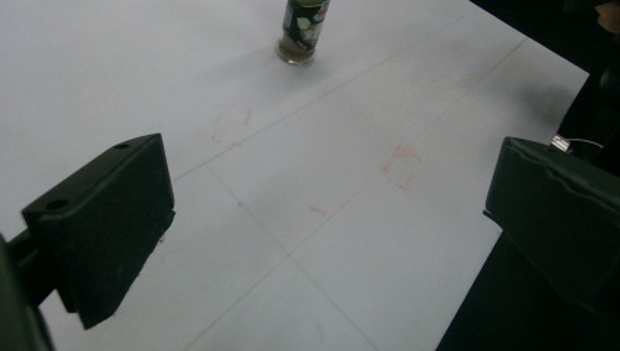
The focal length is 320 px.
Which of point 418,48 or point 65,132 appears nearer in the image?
point 65,132

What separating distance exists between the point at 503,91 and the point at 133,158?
455 millimetres

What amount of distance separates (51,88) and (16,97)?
0.070ft

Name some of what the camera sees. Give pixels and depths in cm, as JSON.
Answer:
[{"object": "jar", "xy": [303, 29], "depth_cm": 29.2}]

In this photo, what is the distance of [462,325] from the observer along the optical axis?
0.708ft

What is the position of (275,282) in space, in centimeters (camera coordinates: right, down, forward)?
(-2.2, 6.7, 20.0)

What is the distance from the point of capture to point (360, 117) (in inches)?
12.06

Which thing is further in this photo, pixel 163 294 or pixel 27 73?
pixel 27 73

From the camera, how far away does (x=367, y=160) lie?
10.96 inches

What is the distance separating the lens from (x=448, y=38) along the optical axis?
446 millimetres

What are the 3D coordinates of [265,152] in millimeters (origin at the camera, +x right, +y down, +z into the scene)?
(-36, -18, 254)

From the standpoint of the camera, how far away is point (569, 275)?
6.5cm

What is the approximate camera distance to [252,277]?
0.649 feet

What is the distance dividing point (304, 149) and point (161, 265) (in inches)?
5.40

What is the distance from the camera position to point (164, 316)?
174mm

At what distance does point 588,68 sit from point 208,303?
659mm

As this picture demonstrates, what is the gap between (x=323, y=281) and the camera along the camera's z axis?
208 mm

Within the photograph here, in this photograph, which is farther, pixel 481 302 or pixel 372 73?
pixel 372 73
